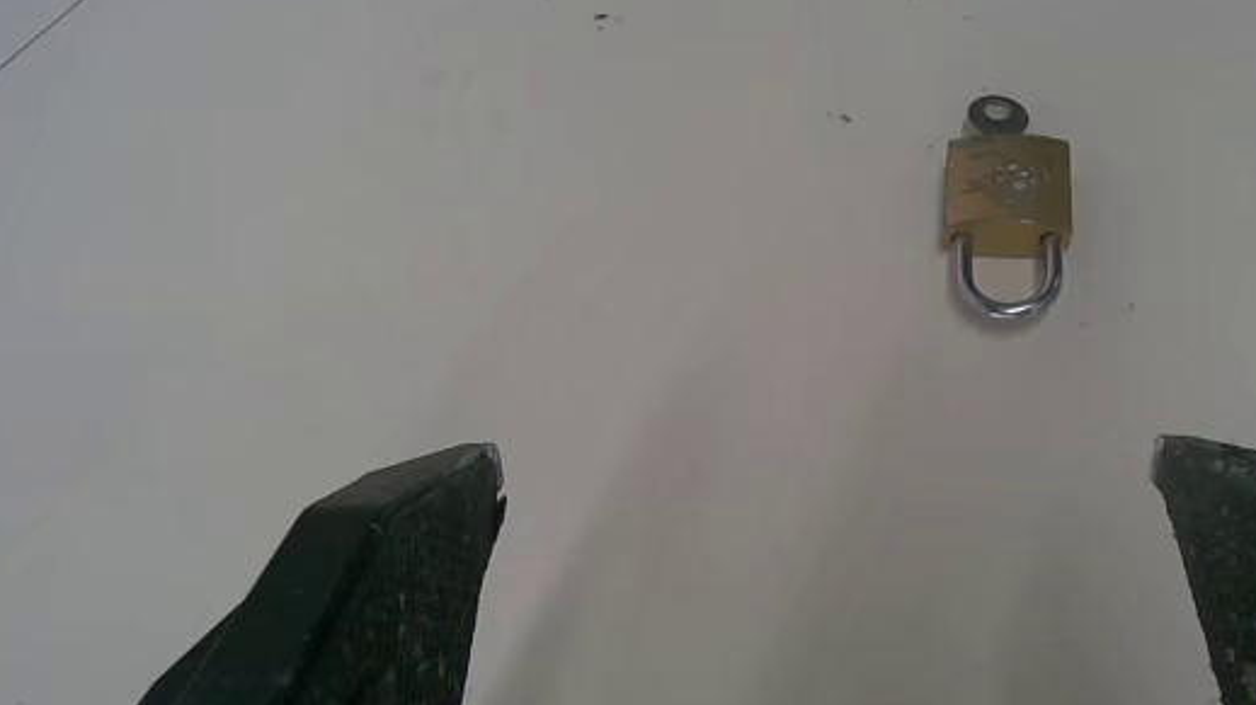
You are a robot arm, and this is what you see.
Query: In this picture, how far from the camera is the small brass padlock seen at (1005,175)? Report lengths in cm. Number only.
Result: 17.8
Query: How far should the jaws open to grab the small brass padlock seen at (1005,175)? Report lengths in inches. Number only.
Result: 0.9
